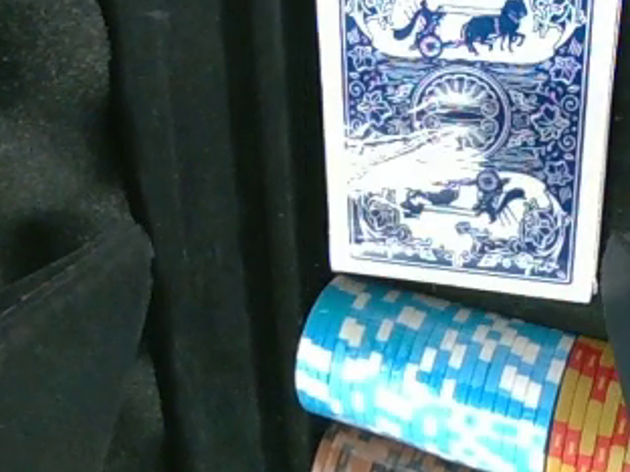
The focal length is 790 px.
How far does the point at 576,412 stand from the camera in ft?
0.58

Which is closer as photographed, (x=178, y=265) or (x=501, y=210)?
(x=501, y=210)

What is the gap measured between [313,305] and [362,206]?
0.03m

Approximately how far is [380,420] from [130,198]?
0.278 ft

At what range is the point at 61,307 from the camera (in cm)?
11.8

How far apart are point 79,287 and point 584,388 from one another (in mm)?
112

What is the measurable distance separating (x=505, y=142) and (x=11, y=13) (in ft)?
0.37

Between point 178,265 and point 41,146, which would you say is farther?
point 178,265

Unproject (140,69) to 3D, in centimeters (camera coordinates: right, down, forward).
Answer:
(-4.0, -3.9, 18.6)

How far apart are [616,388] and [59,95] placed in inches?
5.65

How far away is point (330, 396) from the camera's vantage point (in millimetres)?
209

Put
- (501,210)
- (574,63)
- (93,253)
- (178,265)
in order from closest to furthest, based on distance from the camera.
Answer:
(93,253), (574,63), (501,210), (178,265)

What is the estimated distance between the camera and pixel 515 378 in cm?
18.4

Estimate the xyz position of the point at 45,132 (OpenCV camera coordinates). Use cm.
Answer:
(-6.1, -2.4, 18.8)

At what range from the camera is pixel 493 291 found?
0.643ft

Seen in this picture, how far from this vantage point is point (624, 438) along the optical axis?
17.1cm

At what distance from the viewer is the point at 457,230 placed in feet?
0.63

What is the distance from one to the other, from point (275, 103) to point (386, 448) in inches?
3.98

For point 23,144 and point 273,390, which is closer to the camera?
point 23,144

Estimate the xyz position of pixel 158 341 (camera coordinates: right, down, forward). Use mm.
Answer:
(-42, 28, 225)

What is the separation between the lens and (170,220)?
20.3cm

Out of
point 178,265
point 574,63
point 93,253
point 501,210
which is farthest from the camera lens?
point 178,265

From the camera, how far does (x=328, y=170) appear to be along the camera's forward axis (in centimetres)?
19.4
